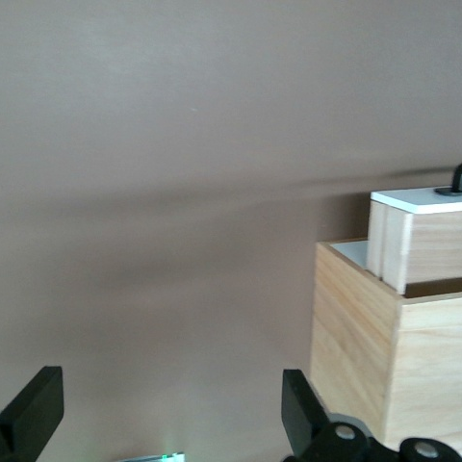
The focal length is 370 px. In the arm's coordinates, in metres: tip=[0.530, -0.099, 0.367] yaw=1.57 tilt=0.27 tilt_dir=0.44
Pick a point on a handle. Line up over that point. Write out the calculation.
Handle: at (458, 188)
Spot straight below the gripper: (157, 194)
Error right in the picture ~ 0.327 m
Error up in the picture ~ 0.022 m
Picture right, in the arm's axes = (cos(yaw), sin(yaw)) = (cos(1.57), sin(1.57)) = (0.001, 1.000)
Picture up, in the arm's axes = (-sin(yaw), cos(yaw)) = (-1.000, 0.001)
Move = error right * picture right + error up * picture up = 0.327 * (0.001, 1.000) + 0.022 * (-1.000, 0.001) = (-0.022, 0.327) m
New position = tip + move = (0.530, -0.099) + (-0.022, 0.327) = (0.508, 0.228) m
Length of the move = sqrt((-0.022)**2 + 0.327**2) = 0.328 m
Lined up to begin with (within 0.02 m)? 0.328 >= 0.02, so no
